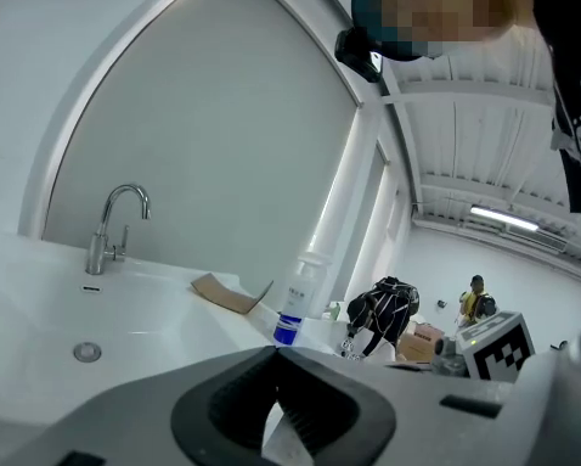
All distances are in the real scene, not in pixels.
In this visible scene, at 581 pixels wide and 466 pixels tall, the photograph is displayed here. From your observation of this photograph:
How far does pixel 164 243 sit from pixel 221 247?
28.8 cm

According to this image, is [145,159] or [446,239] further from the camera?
[446,239]

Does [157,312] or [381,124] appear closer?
[157,312]

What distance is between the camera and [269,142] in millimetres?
1003

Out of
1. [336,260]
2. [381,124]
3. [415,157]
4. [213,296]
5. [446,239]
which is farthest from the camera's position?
[446,239]

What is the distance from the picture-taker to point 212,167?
2.591ft

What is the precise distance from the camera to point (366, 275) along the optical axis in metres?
2.38

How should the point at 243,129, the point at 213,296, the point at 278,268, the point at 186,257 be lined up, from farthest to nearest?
the point at 278,268 > the point at 243,129 > the point at 186,257 > the point at 213,296

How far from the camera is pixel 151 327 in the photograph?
30.6 cm

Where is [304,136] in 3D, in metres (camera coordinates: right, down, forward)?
(0.100, -0.655, 1.207)

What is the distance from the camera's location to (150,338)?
0.906ft

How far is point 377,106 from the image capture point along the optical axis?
5.425 feet

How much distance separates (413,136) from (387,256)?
1.88m

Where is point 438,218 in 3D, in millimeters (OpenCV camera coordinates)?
(3367, -429, 3663)

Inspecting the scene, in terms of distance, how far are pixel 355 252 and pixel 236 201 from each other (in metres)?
1.77

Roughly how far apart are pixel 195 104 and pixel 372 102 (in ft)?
5.78

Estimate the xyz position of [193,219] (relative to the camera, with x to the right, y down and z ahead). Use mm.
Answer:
(-432, -69, 767)

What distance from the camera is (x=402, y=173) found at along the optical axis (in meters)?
2.64

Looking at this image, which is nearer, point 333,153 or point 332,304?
point 333,153

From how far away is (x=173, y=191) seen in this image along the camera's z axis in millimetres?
678

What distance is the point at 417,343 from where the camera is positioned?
1.98 meters

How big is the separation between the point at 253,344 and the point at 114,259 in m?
0.45

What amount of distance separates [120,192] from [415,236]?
187.87 inches
